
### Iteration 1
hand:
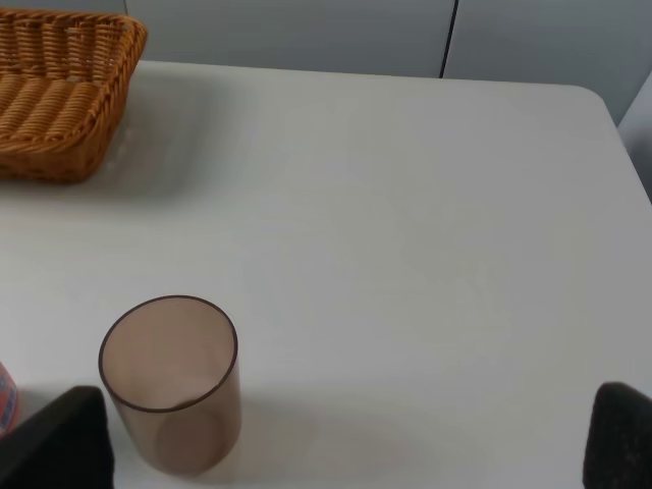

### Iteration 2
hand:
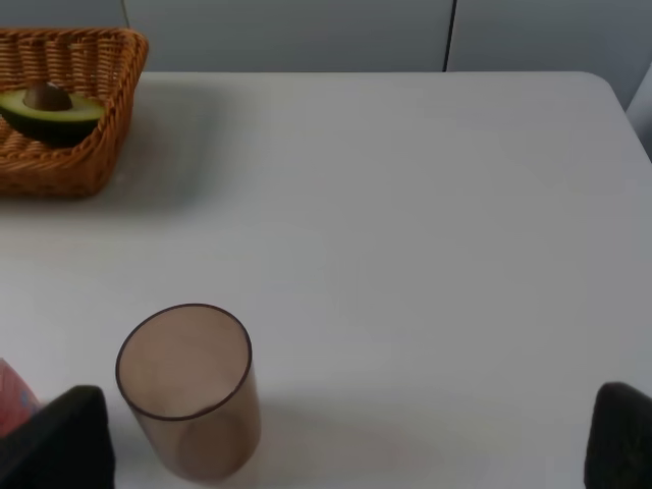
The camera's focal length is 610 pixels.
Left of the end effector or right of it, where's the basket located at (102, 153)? The basket located at (102, 153)? left.
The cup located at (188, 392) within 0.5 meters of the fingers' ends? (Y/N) Y
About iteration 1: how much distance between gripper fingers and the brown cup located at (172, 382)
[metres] It's 0.280 meters.
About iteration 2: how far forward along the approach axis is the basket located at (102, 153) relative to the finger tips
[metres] About 0.381 meters along the axis.
